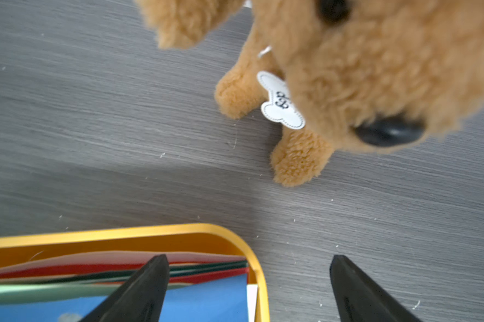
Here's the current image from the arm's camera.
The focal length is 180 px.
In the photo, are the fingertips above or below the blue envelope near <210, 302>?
above
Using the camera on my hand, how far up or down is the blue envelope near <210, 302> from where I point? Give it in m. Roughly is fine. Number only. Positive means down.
0.04
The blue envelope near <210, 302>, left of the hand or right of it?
left
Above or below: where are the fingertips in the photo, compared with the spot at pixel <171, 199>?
below
